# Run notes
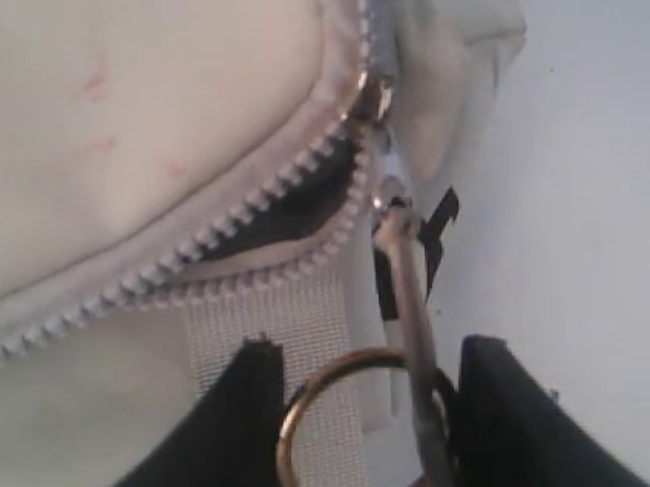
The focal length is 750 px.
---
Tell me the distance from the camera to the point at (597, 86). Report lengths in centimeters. about 26.7cm
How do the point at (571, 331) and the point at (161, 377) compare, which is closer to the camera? the point at (161, 377)
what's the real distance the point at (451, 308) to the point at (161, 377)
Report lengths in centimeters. about 9.1cm
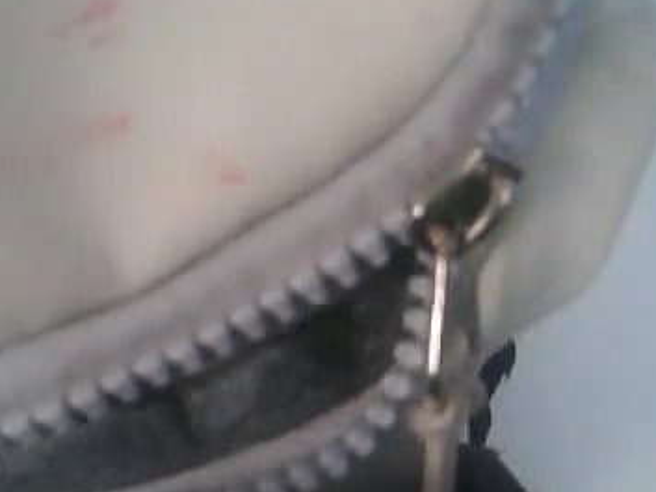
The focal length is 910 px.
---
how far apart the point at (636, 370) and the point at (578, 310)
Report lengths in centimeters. about 2.1cm
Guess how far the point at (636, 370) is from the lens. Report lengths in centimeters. about 22.1cm
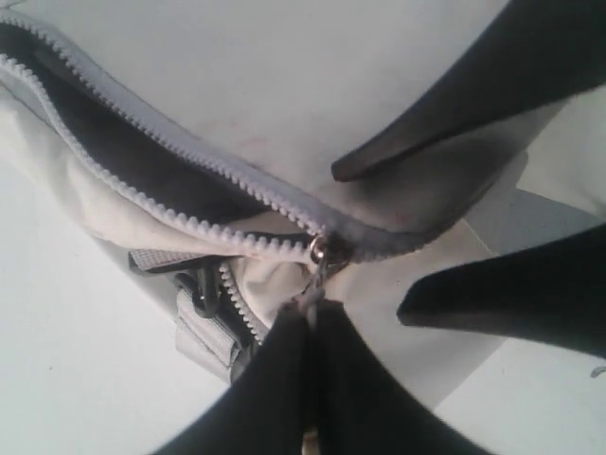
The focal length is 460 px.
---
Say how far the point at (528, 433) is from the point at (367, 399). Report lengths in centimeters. about 25.8cm
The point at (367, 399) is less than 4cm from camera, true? nope
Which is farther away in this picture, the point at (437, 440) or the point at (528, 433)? the point at (528, 433)
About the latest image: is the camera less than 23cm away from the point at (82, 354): nope
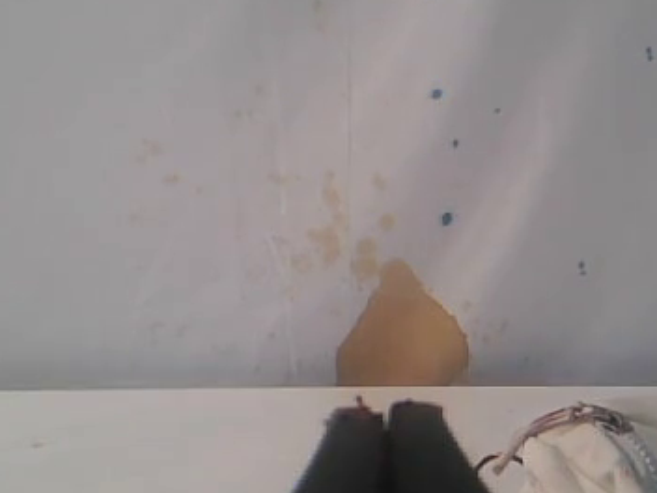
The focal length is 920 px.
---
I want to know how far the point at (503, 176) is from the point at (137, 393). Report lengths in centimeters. about 34.2cm
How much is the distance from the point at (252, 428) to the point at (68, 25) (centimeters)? about 33.8cm
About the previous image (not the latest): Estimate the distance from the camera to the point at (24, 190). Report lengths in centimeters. about 34.8cm
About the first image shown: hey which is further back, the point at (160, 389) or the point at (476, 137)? the point at (476, 137)
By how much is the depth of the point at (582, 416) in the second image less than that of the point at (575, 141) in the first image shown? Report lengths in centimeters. 4.9cm
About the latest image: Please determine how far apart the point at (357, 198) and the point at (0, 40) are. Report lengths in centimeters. about 30.2cm
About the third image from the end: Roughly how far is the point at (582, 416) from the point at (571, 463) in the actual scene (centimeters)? about 1.1cm
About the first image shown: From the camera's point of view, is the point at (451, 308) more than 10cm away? yep
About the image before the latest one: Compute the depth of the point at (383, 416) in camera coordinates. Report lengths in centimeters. about 6.9cm
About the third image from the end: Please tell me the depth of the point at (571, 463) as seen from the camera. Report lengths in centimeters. about 20.6cm
